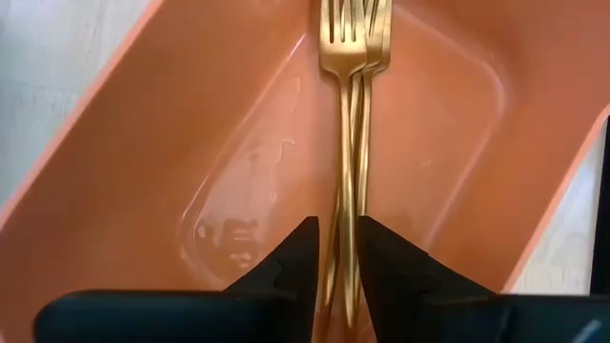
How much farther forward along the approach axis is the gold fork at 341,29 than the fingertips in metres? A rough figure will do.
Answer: 0.07
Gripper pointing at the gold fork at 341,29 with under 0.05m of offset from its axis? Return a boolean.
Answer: False
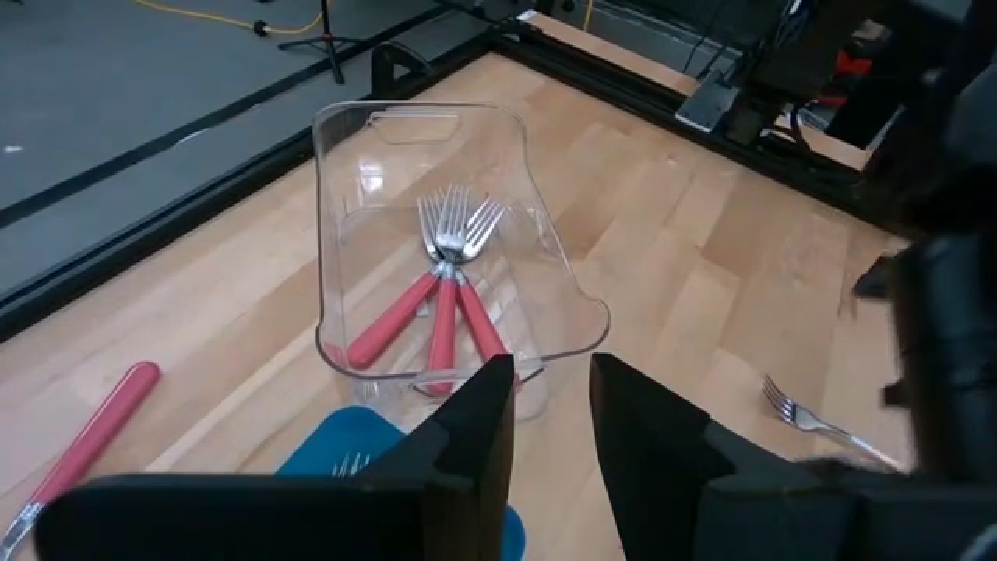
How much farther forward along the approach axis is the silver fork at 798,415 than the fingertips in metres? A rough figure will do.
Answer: 0.25
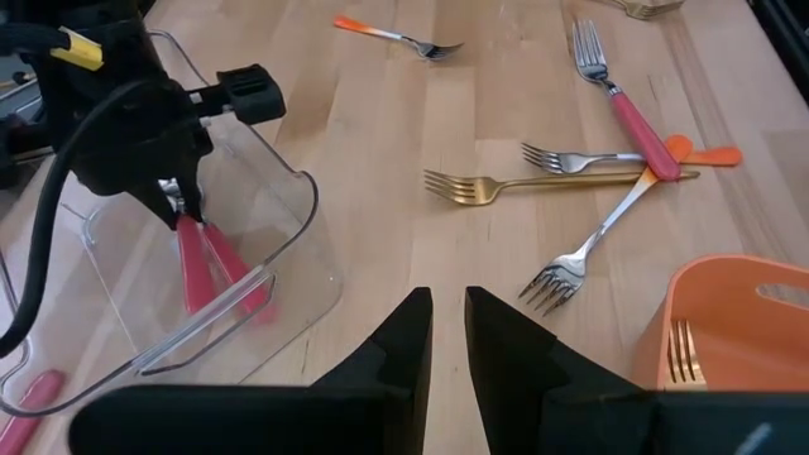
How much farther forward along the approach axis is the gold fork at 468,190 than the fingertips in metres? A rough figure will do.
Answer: 0.23
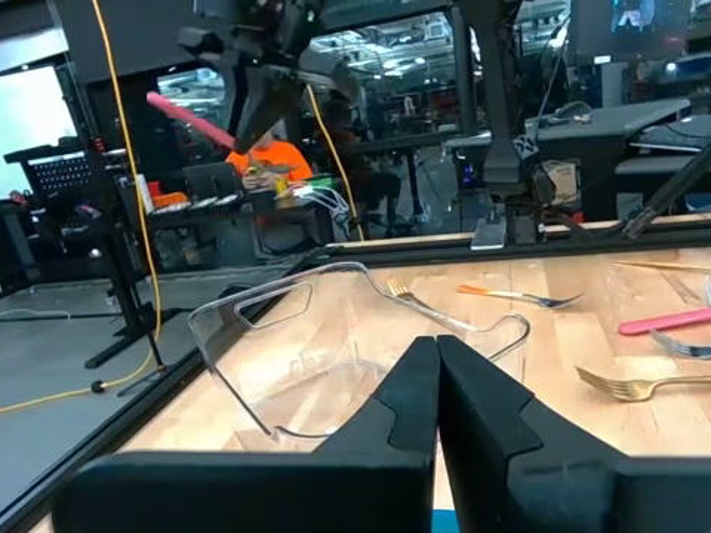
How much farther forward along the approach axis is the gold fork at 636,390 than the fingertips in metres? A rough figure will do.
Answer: 0.23
